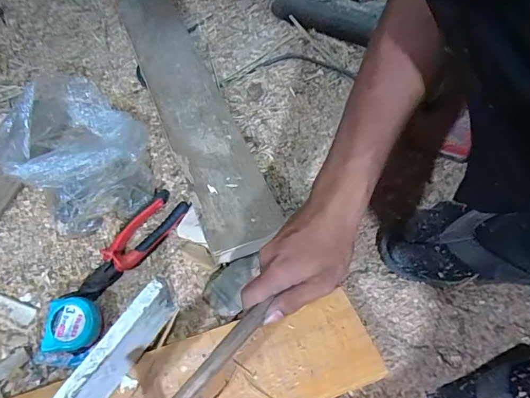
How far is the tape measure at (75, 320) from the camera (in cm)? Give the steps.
Opposite edges: (44, 325), (102, 325)
Physical size ≈ 6.6 cm
Apparent size = 102 - 44 = 58 px
Focal length ≈ 420 px
Depth = focal length · physical size / apparent size = 420 · 6.6 / 58 = 47.8 cm
